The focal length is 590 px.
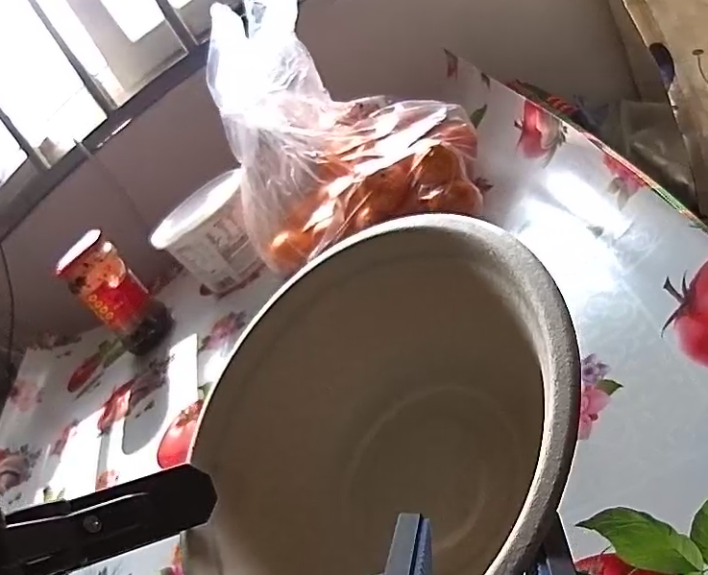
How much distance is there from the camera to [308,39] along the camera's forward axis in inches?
26.63

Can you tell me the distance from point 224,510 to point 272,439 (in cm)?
2.9

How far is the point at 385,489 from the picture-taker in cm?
18.0

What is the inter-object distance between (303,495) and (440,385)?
58 millimetres

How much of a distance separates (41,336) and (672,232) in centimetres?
83.7

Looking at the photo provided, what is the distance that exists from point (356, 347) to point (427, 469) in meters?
0.046

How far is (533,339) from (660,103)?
653 millimetres

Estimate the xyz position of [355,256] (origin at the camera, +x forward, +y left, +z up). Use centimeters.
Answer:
(18.4, 0.0, 1.0)

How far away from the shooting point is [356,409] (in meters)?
0.193

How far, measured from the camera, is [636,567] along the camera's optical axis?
187 mm

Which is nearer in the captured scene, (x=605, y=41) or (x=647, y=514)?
(x=647, y=514)

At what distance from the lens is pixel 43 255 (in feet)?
2.665

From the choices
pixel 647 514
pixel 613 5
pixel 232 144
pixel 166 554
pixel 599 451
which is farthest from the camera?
pixel 613 5

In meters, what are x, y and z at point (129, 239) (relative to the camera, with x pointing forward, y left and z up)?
(0.806, 0.324, 0.076)

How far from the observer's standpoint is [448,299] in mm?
170

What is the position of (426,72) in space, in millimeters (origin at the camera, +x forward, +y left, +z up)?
(681, -78, 263)

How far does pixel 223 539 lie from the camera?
167 millimetres

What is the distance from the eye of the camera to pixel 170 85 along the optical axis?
71.5cm

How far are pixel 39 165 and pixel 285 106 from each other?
568 millimetres

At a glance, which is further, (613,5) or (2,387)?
(2,387)

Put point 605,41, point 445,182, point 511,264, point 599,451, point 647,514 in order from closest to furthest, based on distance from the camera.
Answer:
point 511,264 < point 647,514 < point 599,451 < point 445,182 < point 605,41

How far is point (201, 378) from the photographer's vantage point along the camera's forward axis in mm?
502

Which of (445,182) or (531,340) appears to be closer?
(531,340)
